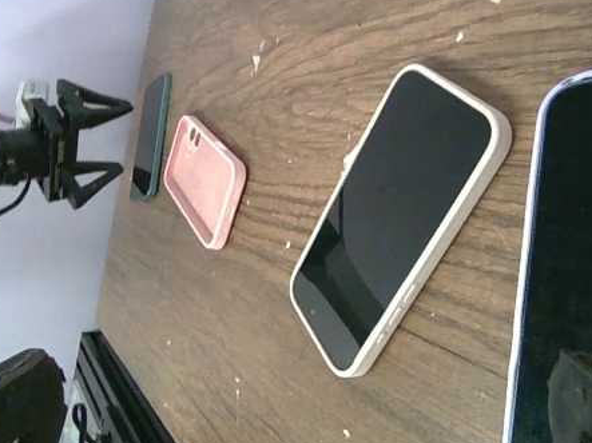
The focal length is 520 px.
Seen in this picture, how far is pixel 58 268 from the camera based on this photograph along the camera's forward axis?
752 millimetres

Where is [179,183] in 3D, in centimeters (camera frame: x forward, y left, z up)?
(51.6, 11.5, 3.8)

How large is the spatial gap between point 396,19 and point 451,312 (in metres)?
0.160

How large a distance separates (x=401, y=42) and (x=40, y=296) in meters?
0.665

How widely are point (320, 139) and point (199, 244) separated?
18.4 cm

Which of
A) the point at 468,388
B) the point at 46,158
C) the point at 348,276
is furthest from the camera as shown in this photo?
the point at 46,158

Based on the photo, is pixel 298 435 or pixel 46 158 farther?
pixel 46 158

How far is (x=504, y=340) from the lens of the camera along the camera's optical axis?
206 millimetres

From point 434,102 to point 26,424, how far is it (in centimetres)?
20.3

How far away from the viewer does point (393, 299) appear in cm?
24.2

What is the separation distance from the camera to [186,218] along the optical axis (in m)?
0.465

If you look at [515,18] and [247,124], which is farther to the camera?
[247,124]

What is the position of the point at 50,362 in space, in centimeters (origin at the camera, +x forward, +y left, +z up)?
(9.3, 4.3, -2.5)

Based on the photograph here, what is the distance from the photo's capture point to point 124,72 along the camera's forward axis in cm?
75.1

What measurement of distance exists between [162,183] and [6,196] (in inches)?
10.98

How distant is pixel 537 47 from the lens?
0.677 ft

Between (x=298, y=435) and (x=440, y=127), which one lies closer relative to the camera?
(x=440, y=127)

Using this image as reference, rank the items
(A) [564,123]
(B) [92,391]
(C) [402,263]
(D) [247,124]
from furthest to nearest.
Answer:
1. (B) [92,391]
2. (D) [247,124]
3. (C) [402,263]
4. (A) [564,123]

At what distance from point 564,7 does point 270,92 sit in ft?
0.749

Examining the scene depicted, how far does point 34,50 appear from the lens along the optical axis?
0.686 m

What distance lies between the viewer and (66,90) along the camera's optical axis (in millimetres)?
538

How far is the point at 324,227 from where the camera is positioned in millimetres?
292

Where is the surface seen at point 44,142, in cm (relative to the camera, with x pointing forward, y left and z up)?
(53.8, 26.2, 8.3)
